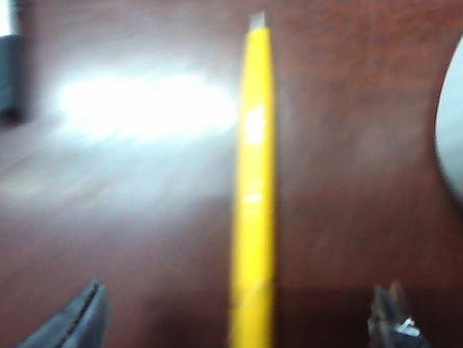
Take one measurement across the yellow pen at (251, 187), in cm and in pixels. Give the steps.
Actual size: about 1.3 cm
Edges: (233, 187), (275, 188)
Size in pixels = sqrt((275 - 233)^2 + (188 - 187)^2) = 42 px
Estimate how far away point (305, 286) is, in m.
0.133
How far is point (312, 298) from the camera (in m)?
0.133
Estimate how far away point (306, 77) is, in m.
0.146
